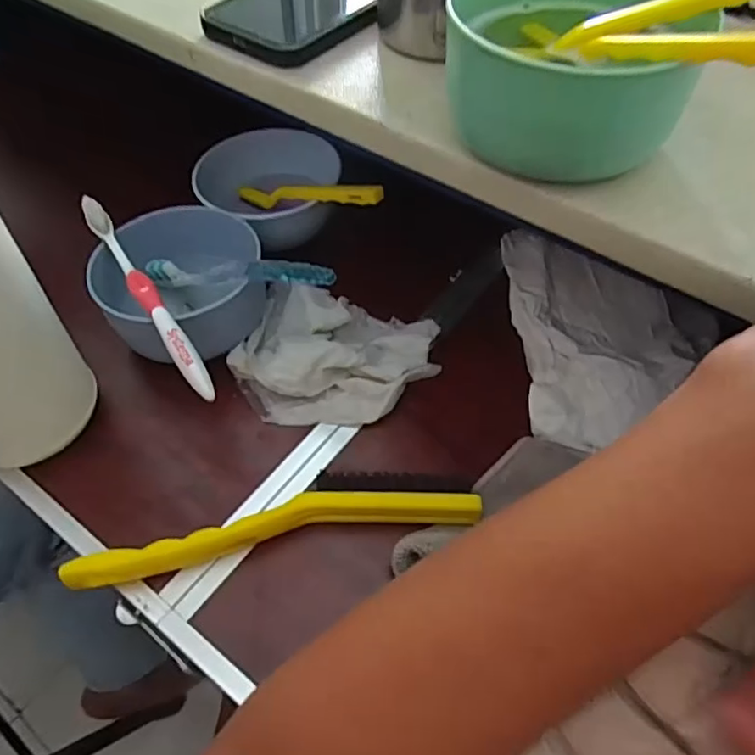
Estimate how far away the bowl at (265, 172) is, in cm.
47.4
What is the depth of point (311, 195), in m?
0.44
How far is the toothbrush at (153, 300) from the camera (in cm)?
36.6
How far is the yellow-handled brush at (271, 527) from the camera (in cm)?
33.0
